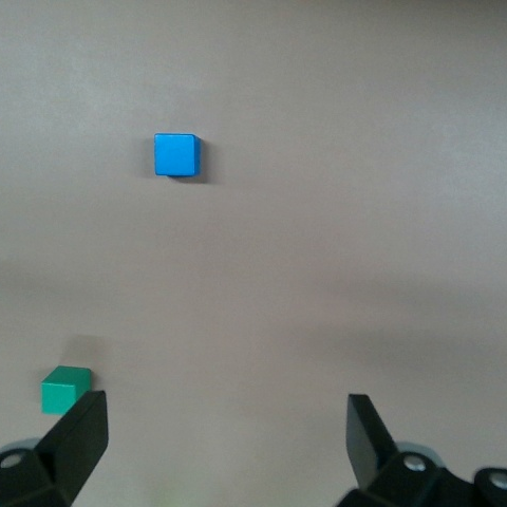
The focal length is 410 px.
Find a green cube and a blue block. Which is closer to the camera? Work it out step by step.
Green cube: pixel (67, 382), depth ≈ 57.1 cm
Blue block: pixel (176, 150), depth ≈ 49.6 cm
Comparison: 49.6 < 57.1
Closer to the camera: blue block
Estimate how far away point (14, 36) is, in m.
0.511
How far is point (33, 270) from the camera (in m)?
0.573
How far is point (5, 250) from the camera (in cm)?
56.8
